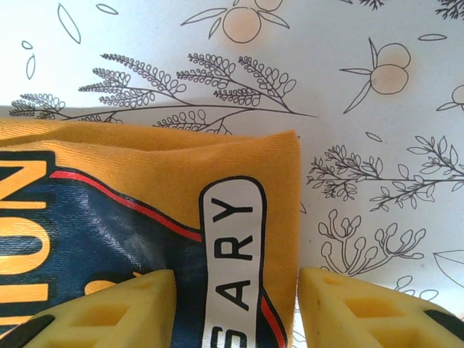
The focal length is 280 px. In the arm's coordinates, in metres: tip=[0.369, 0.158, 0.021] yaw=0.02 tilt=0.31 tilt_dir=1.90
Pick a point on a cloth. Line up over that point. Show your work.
Cloth: at (106, 203)
Going straight down, the gripper lands at: (237, 281)
Gap right in the image ≈ -0.036 m
Gap up in the image ≈ 0.029 m
Image right, in the arm's axes = (cos(yaw), sin(yaw)) = (cos(0.02), sin(0.02)) = (1.000, 0.020)
Image up, in the arm's axes = (-sin(yaw), cos(yaw)) = (-0.020, 1.000)
Move = gap right · image right + gap up · image up = -0.036 · (1.000, 0.020) + 0.029 · (-0.020, 1.000) = (-0.037, 0.028) m
Target = tip + move = (0.369, 0.158) + (-0.037, 0.028) = (0.332, 0.186) m
Distance to move = √((-0.037)² + 0.028²) = 0.046 m
Already lined up (within 0.02 m)? 0.046 ≥ 0.02, so no
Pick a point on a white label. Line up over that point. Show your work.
White label: at (233, 209)
Going straight down, the gripper lands at: (237, 281)
Gap right in the image ≈ 0.001 m
Gap up in the image ≈ 0.027 m
Image right, in the arm's axes = (cos(yaw), sin(yaw)) = (cos(0.02), sin(0.02)) = (1.000, 0.020)
Image up, in the arm's axes = (-sin(yaw), cos(yaw)) = (-0.020, 1.000)
Move = gap right · image right + gap up · image up = 0.001 · (1.000, 0.020) + 0.027 · (-0.020, 1.000) = (0.000, 0.027) m
Target = tip + move = (0.369, 0.158) + (0.000, 0.027) = (0.369, 0.185) m
Distance to move = √(0.000² + 0.027²) = 0.027 m
Already lined up (within 0.02 m)? 0.027 ≥ 0.02, so no
